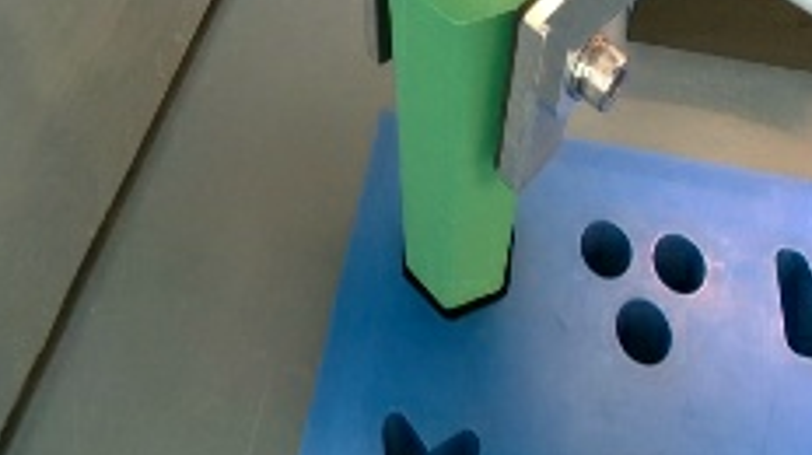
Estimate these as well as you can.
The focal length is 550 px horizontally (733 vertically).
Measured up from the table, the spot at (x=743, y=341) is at 5.0 cm.
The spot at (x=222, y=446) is 0.0 cm above the table.
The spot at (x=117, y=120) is 1.7 cm above the table.
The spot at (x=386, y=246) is 4.9 cm above the table.
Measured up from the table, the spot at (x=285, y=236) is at 0.0 cm.
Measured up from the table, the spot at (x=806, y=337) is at 2.7 cm.
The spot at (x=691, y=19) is 1.6 cm above the table.
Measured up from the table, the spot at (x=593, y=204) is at 5.0 cm.
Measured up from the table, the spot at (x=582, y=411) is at 5.0 cm.
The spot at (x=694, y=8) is 2.2 cm above the table.
